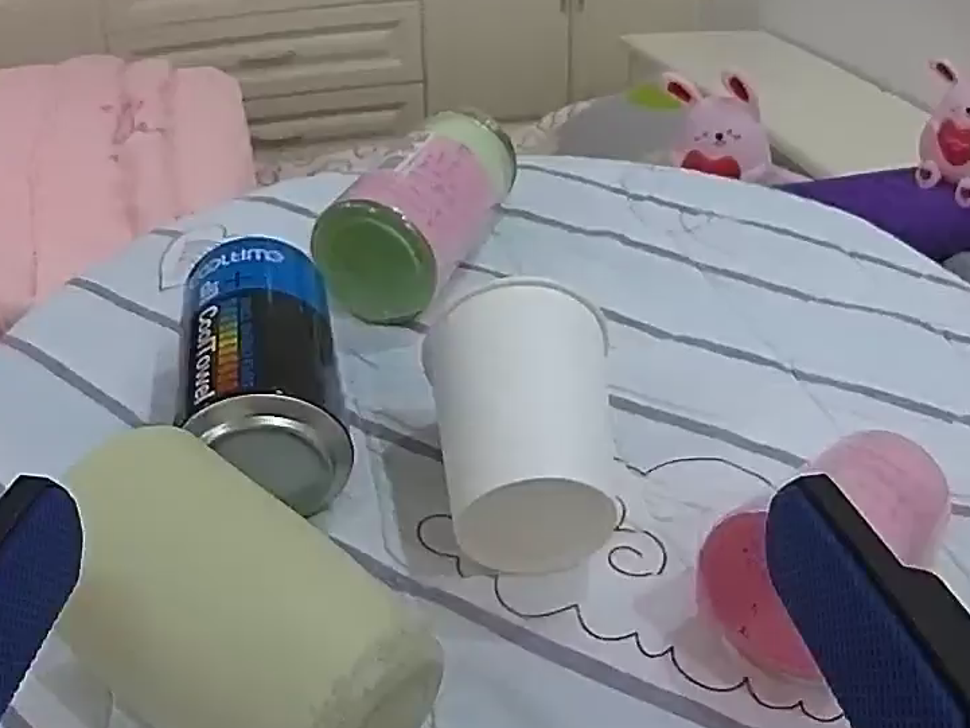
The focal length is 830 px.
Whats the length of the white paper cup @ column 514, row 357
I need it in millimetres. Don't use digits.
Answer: One hundred five millimetres
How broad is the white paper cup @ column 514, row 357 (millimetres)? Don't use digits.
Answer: Fifty-eight millimetres
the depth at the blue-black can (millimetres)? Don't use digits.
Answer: Two hundred eighty-four millimetres
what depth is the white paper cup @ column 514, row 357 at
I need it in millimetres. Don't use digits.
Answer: Two hundred eighty millimetres
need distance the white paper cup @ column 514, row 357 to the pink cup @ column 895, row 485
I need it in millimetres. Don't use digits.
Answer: One hundred thirty-four millimetres
